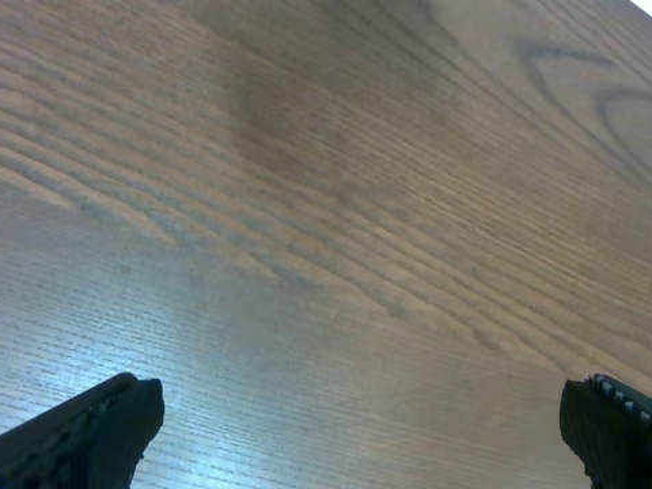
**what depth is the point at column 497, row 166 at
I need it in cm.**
36.0

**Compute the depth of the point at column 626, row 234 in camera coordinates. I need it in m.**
0.397

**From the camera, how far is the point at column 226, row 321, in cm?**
31.2

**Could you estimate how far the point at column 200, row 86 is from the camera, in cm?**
30.3

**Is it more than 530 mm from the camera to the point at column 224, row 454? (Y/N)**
N

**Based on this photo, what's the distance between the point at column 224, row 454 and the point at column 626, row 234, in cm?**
39.9

